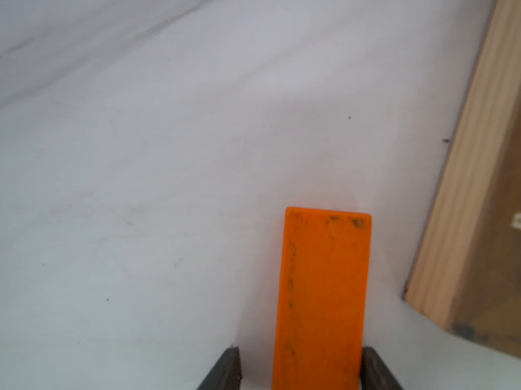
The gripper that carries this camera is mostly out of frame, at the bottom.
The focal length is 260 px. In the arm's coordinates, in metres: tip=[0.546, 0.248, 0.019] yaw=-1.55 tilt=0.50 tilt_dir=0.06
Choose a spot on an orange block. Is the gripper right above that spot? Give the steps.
Orange block: at (321, 317)
Spot straight below the gripper: (298, 366)
Error right in the picture: about 0.007 m
Error up in the picture: about 0.022 m
Picture right, in the arm's axes = (cos(yaw), sin(yaw)) = (cos(-1.55), sin(-1.55)) = (0.021, -1.000)
Picture up, in the arm's axes = (-sin(yaw), cos(yaw)) = (1.000, 0.021)
Move = error right * picture right + error up * picture up = 0.007 * (0.021, -1.000) + 0.022 * (1.000, 0.021) = (0.022, -0.007) m
Target = tip + move = (0.546, 0.248) + (0.022, -0.007) = (0.568, 0.241) m
Distance to move = sqrt(0.022^2 + (-0.007)^2) = 0.023 m
Lined up (within 0.02 m)? 0.023 >= 0.02, so no
